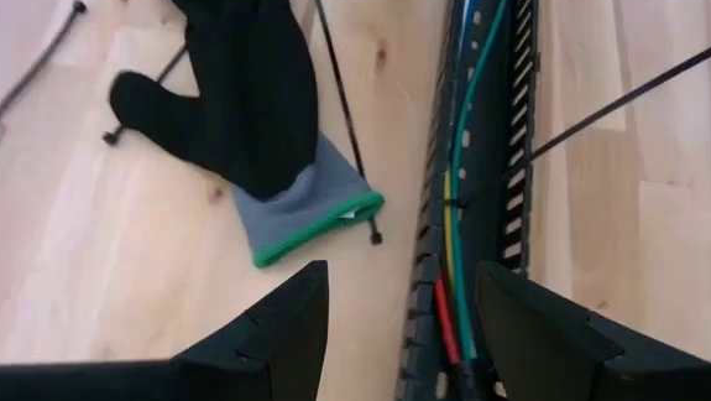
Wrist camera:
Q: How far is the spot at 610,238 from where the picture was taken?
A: The depth is 0.244 metres.
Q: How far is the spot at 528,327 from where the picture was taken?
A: The depth is 0.075 metres.
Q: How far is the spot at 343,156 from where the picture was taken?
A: The depth is 0.256 metres.
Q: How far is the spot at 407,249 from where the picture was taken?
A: The depth is 0.239 metres.
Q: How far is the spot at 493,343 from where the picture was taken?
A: The depth is 0.091 metres.
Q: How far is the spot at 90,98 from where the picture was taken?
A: The depth is 0.264 metres.
